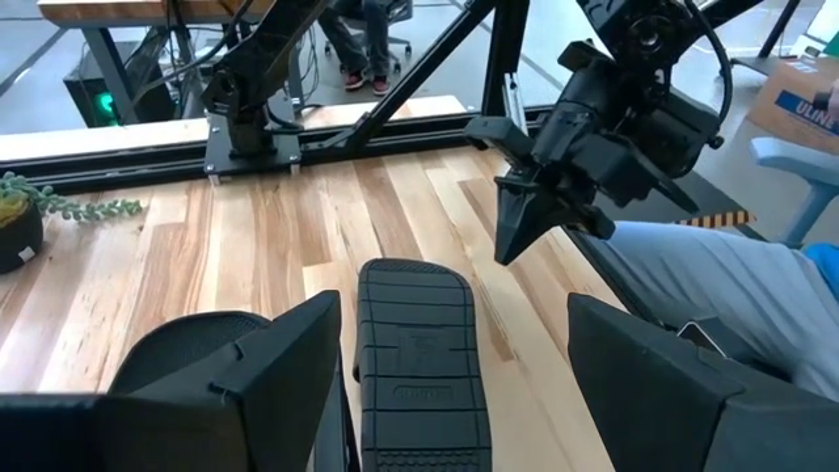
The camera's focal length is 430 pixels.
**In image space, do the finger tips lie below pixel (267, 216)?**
Yes.

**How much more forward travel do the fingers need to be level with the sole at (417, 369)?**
Roughly 7.5 inches.

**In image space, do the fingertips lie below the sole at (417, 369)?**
No.

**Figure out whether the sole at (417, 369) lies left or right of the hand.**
I'm going with left.

